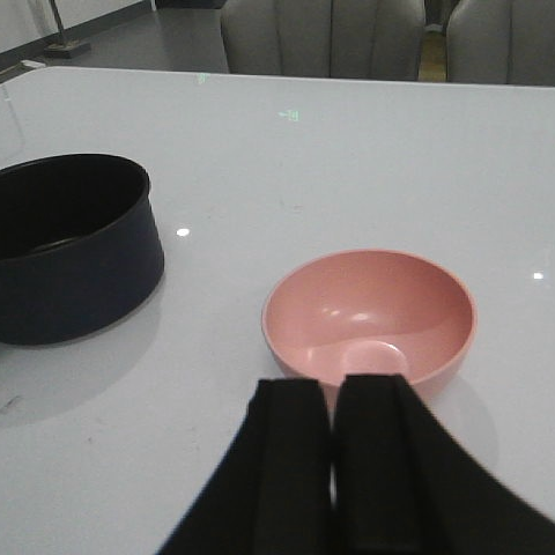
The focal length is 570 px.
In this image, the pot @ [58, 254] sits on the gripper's left.
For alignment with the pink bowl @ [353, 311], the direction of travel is right.
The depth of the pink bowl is 16 in.
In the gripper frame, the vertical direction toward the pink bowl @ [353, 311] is down.
